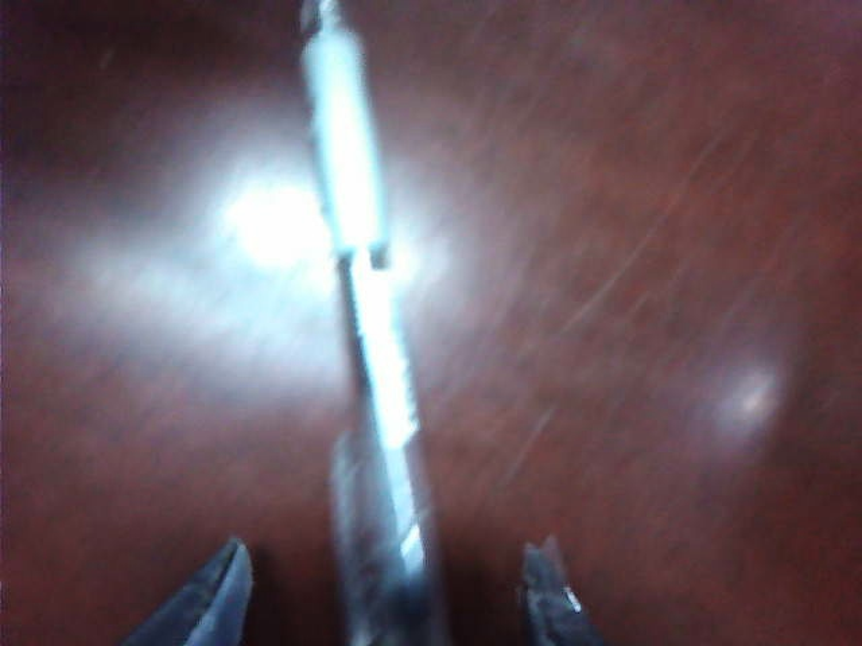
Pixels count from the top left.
The vertical component of the ballpoint at x=371, y=405's offset from the gripper axis, in the wrist image, is 0.01 m up.
Counting only the direction the gripper points, the ballpoint at x=371, y=405 is ahead of the jaw tips by 0.03 m.
